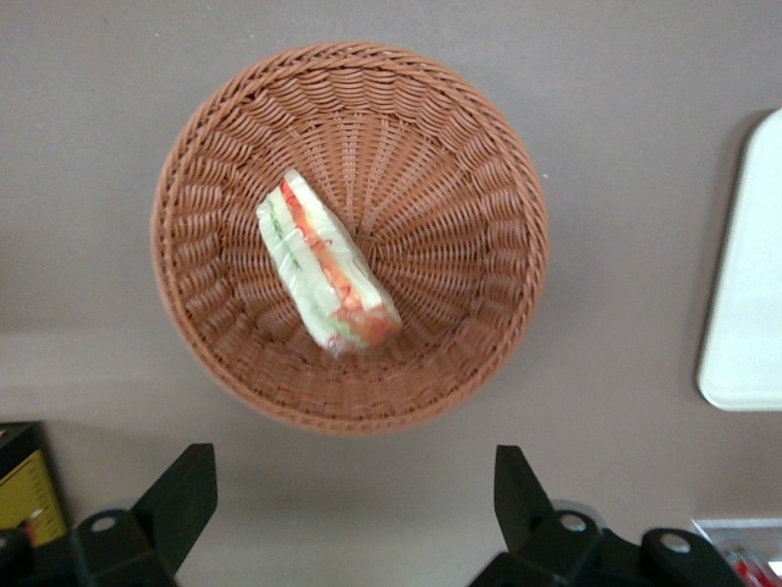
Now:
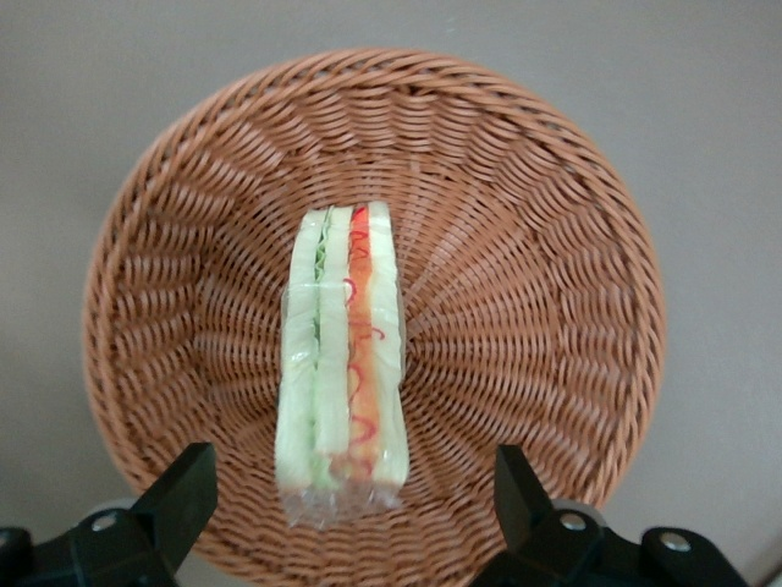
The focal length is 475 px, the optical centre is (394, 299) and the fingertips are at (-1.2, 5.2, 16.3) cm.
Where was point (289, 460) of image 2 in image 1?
[317, 330]
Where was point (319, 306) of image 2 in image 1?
[290, 250]
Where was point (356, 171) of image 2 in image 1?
[265, 163]
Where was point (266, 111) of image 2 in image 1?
[189, 171]
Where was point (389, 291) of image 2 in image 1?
[321, 216]
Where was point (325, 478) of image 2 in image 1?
[340, 325]
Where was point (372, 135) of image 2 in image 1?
[256, 136]
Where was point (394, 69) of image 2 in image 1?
[231, 94]
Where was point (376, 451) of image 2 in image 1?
[357, 296]
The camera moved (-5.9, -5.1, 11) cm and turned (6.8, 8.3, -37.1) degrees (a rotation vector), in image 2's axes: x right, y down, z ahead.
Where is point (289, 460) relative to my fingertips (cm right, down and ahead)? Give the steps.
In image 1: (317, 330)
Lens distortion: small
Corrected for the turn = (317, 330) rotated by (-6.8, -8.3, 37.1) degrees = (227, 308)
Parallax in y = 308 - 460 = -152 px
Pixels from centre = 308 - 299 = 9 px
Depth = (focal length * move down - pixels from centre * move ahead) / parallax = (475 * (-5.1) - 9 * 11) / (-152) = (-2422.5 - 99) / (-152) = -2521.5 / (-152) = 16.6 cm
Right of the camera = (x - centre x) * depth / focal length = (289 - 394) * 16.6 / 475 = -3.7 cm
Down from the camera = (y - centre y) * depth / focal length = (460 - 299) * 16.6 / 475 = 5.6 cm
Offset = (right, down, depth) - fingertips = (-3.7, 5.6, 16.6) - (-1.2, 5.2, 16.3) = (-2.5, 0.4, 0.3) cm
Between the fingers? maybe
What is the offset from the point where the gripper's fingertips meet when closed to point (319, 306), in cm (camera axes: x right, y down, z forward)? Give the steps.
In image 1: (290, 250)
Lens distortion: small
Corrected for the turn = (290, 250) rotated by (-6.8, -8.3, 37.1) degrees = (257, 226)
Parallax in y = 226 - 306 = -80 px
Pixels from centre = 226 - 299 = -73 px
Depth = (focal length * move down - pixels from centre * move ahead) / parallax = (475 * (-5.1) - (-73) * 11) / (-80) = (-2422.5 - (-803)) / (-80) = -1619.5 / (-80) = 20.2 cm
Right of the camera = (x - centre x) * depth / focal length = (319 - 394) * 20.2 / 475 = -3.2 cm
Down from the camera = (y - centre y) * depth / focal length = (306 - 299) * 20.2 / 475 = 0.3 cm
Offset = (right, down, depth) - fingertips = (-3.2, 0.3, 20.2) - (-1.2, 5.2, 16.3) = (-2.0, -4.9, 3.9) cm
Between the fingers? no
